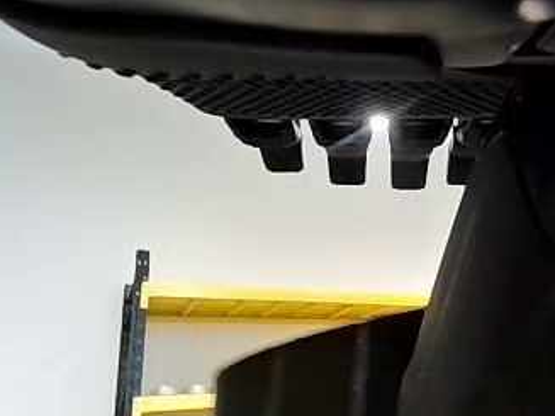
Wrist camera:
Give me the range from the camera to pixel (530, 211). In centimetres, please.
It's about 6.6cm away.

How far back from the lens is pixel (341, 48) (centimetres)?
It's about 6.7cm away.

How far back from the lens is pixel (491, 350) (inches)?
2.9in from the camera.

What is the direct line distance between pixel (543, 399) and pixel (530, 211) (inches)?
roughly 1.1in

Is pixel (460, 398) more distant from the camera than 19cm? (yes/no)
no

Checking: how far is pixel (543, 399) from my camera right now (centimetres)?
Pixel (543, 399) sits about 7.0cm away.

